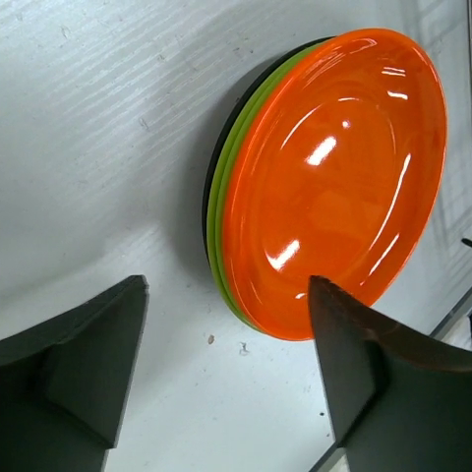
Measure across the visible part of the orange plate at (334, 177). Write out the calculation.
Physical span ≈ 14.3 cm
Edge pixels: (276, 338), (385, 30)
Span in the image = √((385 − 276)² + (338 − 30)²) = 327 px
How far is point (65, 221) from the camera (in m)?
0.148
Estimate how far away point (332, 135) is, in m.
0.189
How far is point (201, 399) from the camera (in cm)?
22.8
